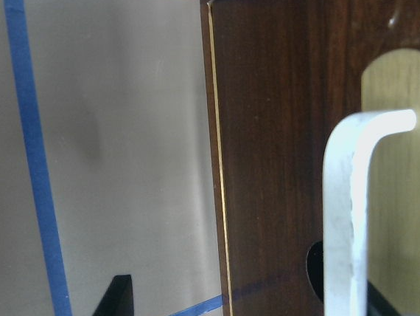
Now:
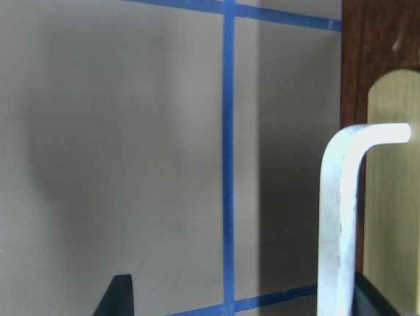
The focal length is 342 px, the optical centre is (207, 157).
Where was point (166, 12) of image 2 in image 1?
out of view
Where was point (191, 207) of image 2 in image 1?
out of view
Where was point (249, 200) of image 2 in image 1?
[82, 227]
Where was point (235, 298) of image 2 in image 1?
out of view
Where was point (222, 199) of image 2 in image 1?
[39, 232]
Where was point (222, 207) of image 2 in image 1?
[41, 243]
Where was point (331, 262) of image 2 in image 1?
moved
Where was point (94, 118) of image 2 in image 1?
out of view
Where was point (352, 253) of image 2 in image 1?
moved
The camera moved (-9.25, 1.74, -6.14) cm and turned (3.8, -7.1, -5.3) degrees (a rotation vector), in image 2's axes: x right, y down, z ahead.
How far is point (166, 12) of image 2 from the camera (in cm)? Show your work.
Match in image 1: out of view, so can't triangulate
Depth by eye ≈ 24.9 cm
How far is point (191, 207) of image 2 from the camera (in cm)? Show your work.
Match in image 1: out of view, so can't triangulate
Depth by eye ≈ 26.7 cm
